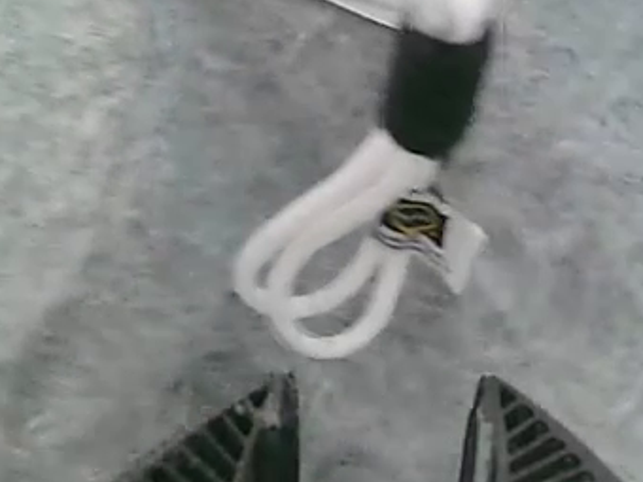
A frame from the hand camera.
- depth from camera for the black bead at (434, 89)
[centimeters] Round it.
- Approximately 14 cm.
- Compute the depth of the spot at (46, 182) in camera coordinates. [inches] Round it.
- Roughly 10 in from the viewpoint.
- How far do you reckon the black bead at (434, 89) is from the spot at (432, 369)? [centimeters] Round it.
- roughly 12 cm
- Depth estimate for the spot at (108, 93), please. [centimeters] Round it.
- I'd say 28 cm.
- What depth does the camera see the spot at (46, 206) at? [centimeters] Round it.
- It's roughly 26 cm from the lens.
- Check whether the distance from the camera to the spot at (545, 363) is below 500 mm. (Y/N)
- Y.
